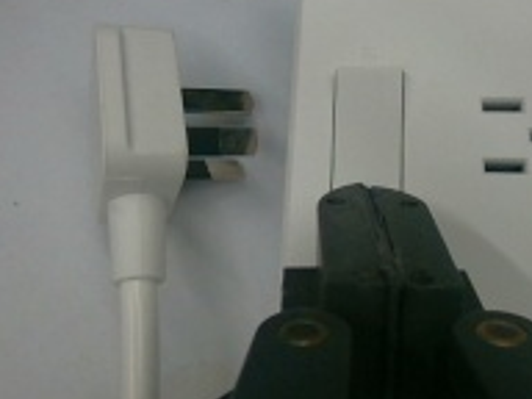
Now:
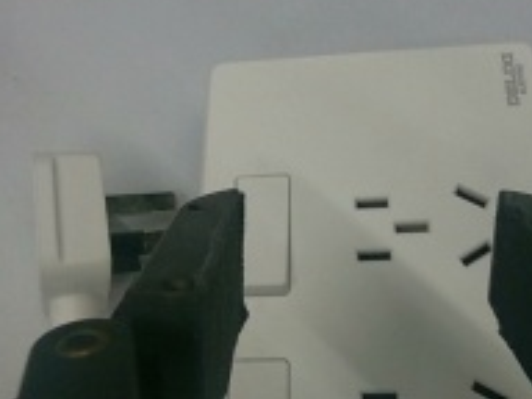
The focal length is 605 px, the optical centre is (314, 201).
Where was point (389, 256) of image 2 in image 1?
[522, 168]
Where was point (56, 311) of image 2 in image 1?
[116, 213]
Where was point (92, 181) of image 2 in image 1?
[166, 62]
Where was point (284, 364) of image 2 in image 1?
hidden
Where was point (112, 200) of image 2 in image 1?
[185, 92]
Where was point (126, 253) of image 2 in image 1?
[198, 152]
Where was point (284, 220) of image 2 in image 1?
[396, 120]
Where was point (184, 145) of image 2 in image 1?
[258, 41]
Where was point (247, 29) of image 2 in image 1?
out of view
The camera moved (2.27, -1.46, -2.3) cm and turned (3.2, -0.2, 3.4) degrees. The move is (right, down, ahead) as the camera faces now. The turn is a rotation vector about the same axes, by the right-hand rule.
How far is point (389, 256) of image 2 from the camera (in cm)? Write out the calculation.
Match in image 1: (522, 168)
Lens distortion: small
Corrected for the turn = (522, 168) rotated by (-3.2, 0.2, -3.4) degrees = (523, 189)
Parallax in x = 523 - 389 = 134 px
Pixels from centre = 523 - 314 = 209 px
Depth = (focal length * move right - pixels from centre * move ahead) / parallax = (605 * 2.27 - 209 * (-2.3)) / 134 = (1373.35 - (-480.7)) / 134 = 1854.05 / 134 = 13.8 cm
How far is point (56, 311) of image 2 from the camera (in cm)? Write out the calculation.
Match in image 1: (116, 213)
Lens distortion: small
Corrected for the turn = (116, 213) rotated by (-3.2, 0.2, -3.4) degrees = (120, 259)
Parallax in x = 120 - 56 = 64 px
Pixels from centre = 120 - 314 = -194 px
Depth = (focal length * move right - pixels from centre * move ahead) / parallax = (605 * 2.27 - (-194) * (-2.3)) / 64 = (1373.35 - 446.2) / 64 = 927.15 / 64 = 14.5 cm
